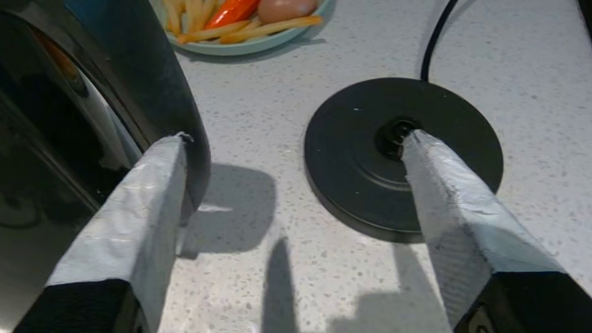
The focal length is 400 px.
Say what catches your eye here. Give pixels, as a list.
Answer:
- base disc (400, 155)

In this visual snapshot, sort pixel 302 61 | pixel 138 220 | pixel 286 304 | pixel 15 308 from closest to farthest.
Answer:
pixel 138 220
pixel 15 308
pixel 286 304
pixel 302 61

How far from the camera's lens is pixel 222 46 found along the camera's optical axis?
1.145ft

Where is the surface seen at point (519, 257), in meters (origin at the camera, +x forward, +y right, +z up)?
(0.079, 0.042, -0.017)

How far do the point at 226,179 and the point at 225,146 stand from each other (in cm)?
3.3

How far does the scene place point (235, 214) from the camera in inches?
11.24

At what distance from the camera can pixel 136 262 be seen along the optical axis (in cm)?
7.4

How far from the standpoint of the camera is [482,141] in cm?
29.5

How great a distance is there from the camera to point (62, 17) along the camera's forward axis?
0.094 meters

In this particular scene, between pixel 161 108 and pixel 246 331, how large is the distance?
0.542 feet

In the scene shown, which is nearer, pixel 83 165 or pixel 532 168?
pixel 83 165

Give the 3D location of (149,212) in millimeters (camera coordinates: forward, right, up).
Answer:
(86, -33, -10)

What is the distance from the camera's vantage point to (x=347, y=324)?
0.242m

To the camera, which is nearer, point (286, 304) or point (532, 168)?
point (286, 304)

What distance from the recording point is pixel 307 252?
26.8 cm

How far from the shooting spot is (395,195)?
27.1cm

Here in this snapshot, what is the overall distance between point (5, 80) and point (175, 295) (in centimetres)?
17.4

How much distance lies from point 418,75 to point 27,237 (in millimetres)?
315
